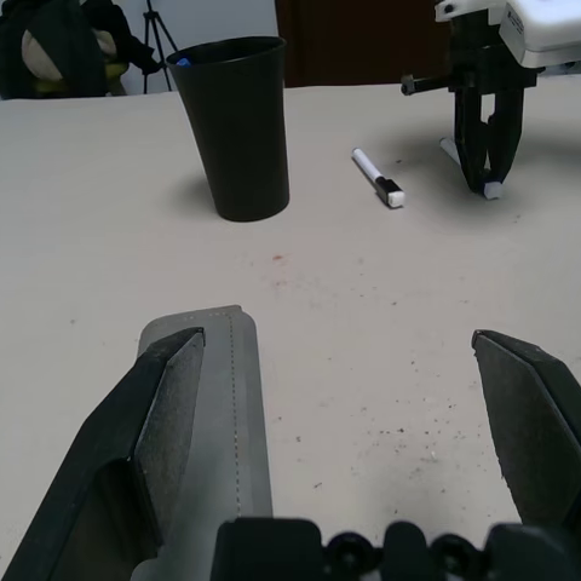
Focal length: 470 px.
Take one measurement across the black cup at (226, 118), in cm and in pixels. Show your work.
Real span ≈ 13.1 cm
Edge pixels: (225, 40), (229, 219)
Span in the image = √((229 - 225)² + (219 - 40)²) = 179 px
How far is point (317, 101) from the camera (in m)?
0.593
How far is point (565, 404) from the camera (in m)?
0.081
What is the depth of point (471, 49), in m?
0.289
